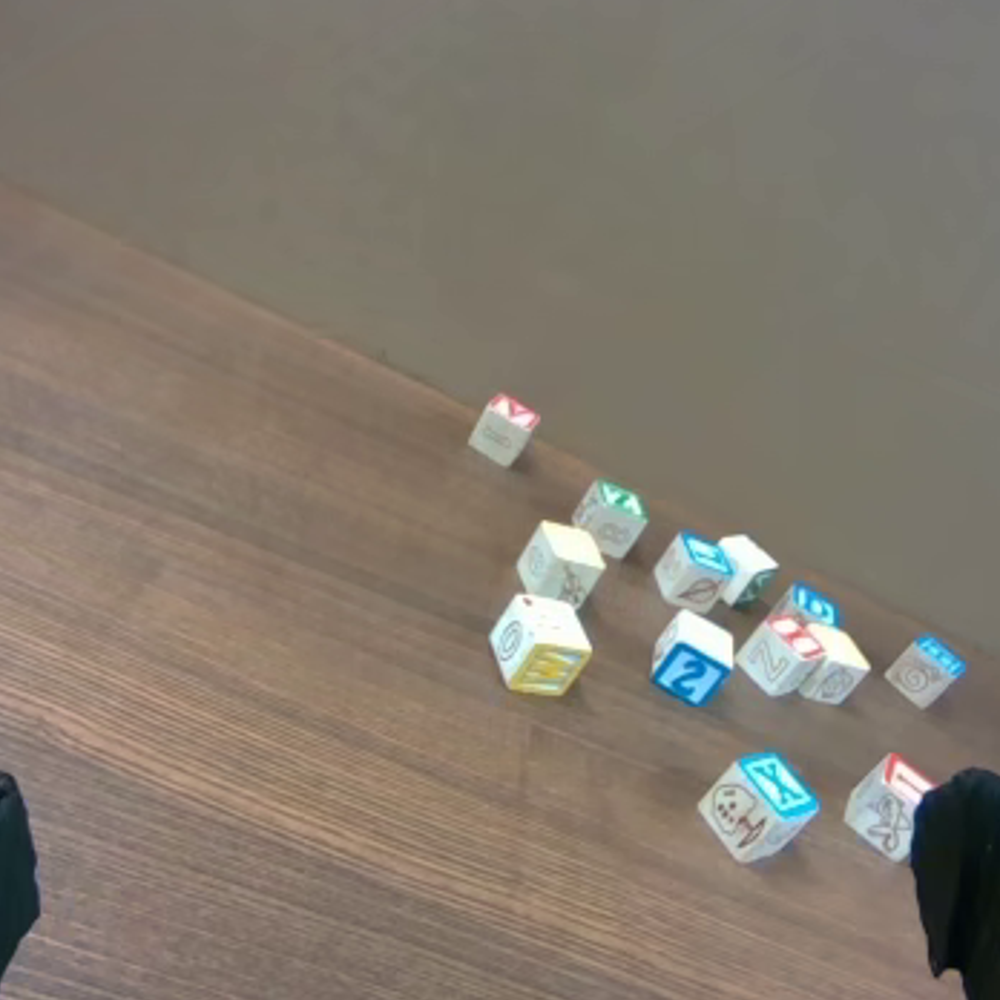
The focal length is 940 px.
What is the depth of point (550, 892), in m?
0.32
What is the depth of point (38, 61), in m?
0.56
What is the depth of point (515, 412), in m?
0.57
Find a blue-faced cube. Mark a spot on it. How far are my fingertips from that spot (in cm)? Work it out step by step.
Where the fingertips would meet: at (480, 820), depth ≈ 9.5 cm
Blue-faced cube: at (760, 803), depth ≈ 37.3 cm
Ahead = object depth - fingertip depth = 37.3 - 9.5 = 27.8 cm
Right of the fingertips ≈ 10.9 cm
Down from the fingertips ≈ 9.2 cm
Distance = sqrt(ahead^2 + right^2 + down^2) = sqrt(27.8^2 + 10.9^2 + 9.2^2) = 31.2 cm
